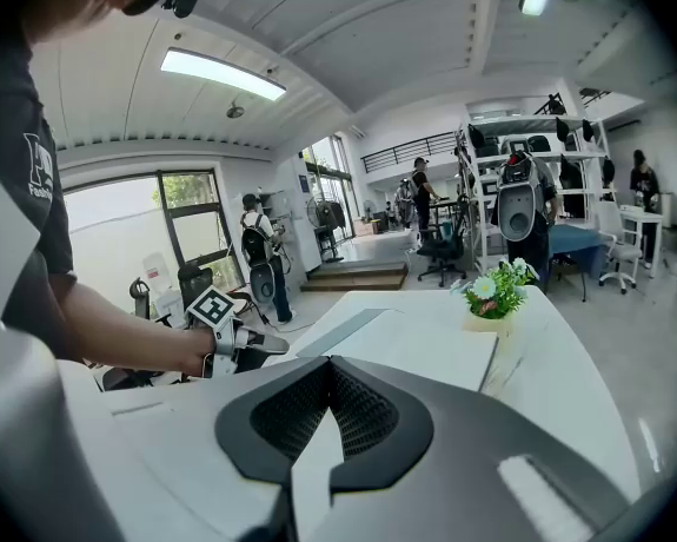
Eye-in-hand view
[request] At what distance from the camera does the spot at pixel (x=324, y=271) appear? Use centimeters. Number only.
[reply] 336.4
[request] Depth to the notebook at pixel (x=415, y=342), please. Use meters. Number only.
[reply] 0.272
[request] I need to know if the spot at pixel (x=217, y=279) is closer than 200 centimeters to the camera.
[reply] no
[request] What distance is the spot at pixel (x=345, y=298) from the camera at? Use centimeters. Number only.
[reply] 72.2
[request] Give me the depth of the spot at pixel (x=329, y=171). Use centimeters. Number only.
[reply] 473.3
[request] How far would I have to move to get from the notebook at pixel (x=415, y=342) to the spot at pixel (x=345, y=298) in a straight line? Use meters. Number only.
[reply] 0.460
